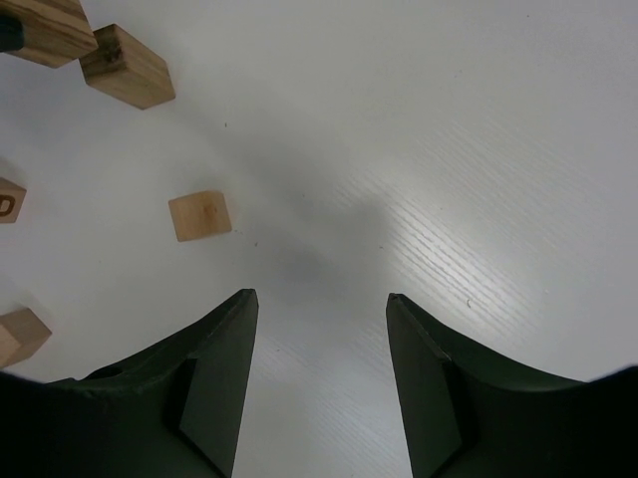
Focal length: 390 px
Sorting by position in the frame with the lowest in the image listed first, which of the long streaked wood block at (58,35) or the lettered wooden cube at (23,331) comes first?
the lettered wooden cube

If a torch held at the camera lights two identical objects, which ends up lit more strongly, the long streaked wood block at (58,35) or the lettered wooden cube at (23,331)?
the long streaked wood block

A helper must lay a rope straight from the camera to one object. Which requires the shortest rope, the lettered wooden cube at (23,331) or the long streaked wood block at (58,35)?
the long streaked wood block

